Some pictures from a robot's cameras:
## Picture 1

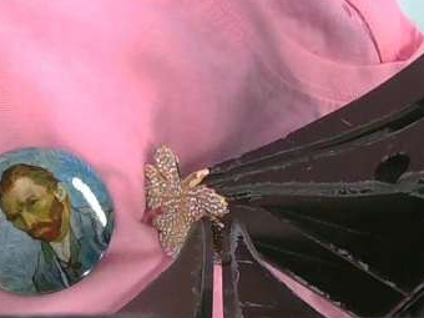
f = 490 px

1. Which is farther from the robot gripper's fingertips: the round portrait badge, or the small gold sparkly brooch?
The round portrait badge.
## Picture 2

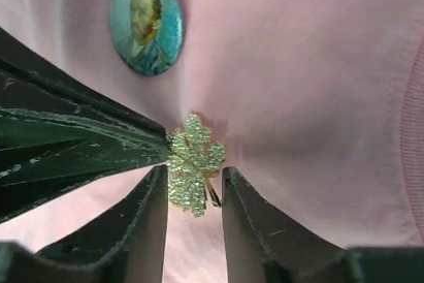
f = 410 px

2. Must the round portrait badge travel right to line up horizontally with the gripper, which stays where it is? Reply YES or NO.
YES.
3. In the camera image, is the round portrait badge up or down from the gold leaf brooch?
Up.
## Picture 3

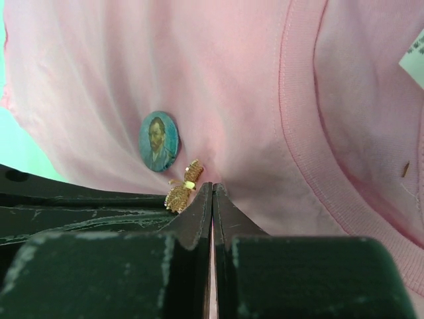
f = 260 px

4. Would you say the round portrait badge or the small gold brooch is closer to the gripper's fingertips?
The small gold brooch.
